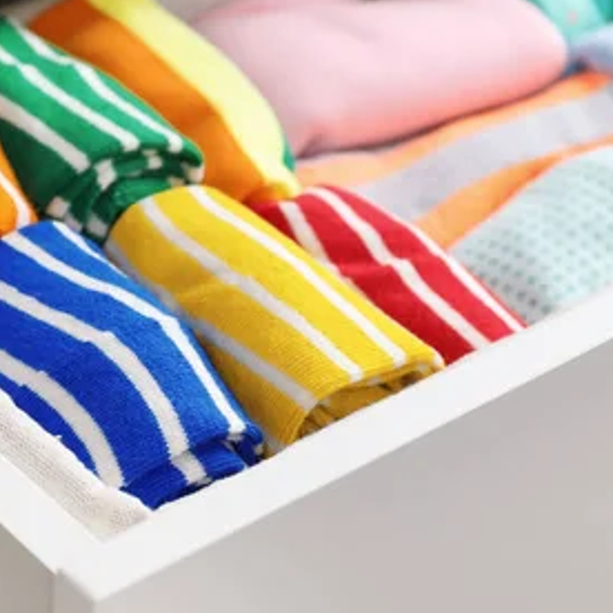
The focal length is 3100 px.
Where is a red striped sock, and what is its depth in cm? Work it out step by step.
Position in the image: (394, 269)
Edge pixels: (252, 205), (500, 338)
Size in the image = √((500 − 252)² + (338 − 205)²) = 281 px
Real size ≈ 7.6 cm
Depth = focal length × real size / size in the image = 3100 × 7.6 / 281 = 83.8 cm
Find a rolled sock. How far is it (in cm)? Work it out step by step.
Position in the image: (387, 56)
Edge pixels: (214, 43), (565, 52)
Size in the image = √((565 − 214)² + (52 − 43)²) = 351 px
Real size ≈ 10.7 cm
Depth = focal length × real size / size in the image = 3100 × 10.7 / 351 = 94.5 cm
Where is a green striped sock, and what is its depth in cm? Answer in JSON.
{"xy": [54, 118], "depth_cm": 84.9}
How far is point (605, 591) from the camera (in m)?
0.79
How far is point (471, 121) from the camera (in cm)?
95.3
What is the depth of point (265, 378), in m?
0.78
